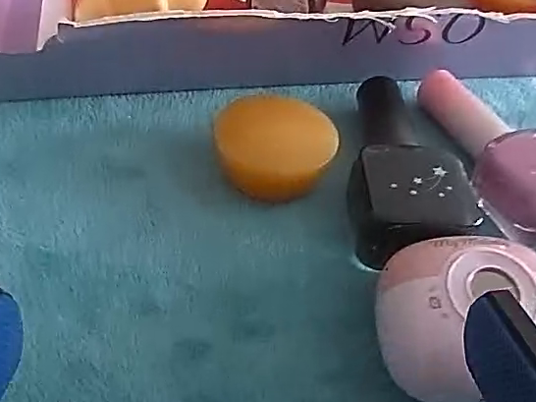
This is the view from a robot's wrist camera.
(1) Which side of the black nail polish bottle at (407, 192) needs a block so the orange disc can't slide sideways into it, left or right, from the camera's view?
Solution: left
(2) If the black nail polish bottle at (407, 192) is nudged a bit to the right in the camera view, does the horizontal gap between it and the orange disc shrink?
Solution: no
